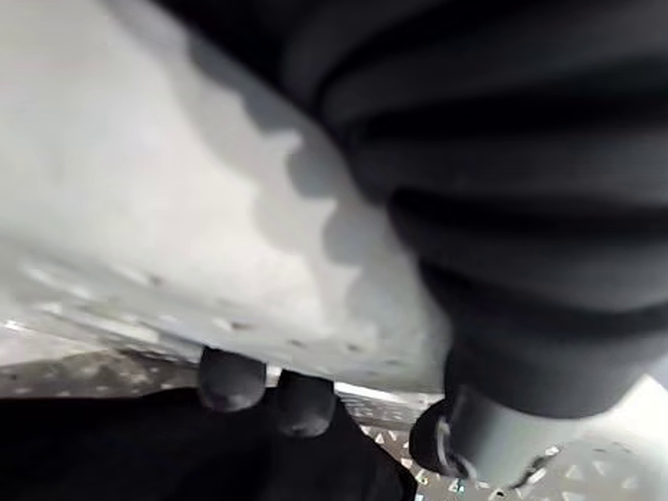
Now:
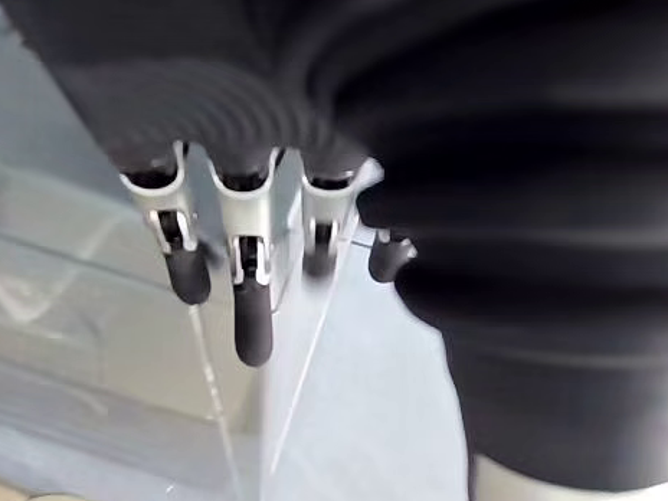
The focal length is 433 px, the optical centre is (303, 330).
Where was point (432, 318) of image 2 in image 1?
on the gripper
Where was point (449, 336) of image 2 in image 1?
on the gripper
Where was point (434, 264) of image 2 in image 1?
on the gripper
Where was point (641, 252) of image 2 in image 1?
moved
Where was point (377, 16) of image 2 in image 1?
on the gripper
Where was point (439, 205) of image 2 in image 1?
on the gripper
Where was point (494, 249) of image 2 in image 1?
on the gripper
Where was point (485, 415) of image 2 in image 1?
on the gripper
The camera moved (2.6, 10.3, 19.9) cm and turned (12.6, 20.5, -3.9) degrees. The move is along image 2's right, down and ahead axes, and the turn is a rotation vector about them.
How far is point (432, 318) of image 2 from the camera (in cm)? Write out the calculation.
Match in image 1: it moves with the camera, so can't triangulate
Estimated depth: about 7.2 cm
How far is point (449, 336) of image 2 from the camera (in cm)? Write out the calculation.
Match in image 1: it moves with the camera, so can't triangulate
Estimated depth: about 7.2 cm
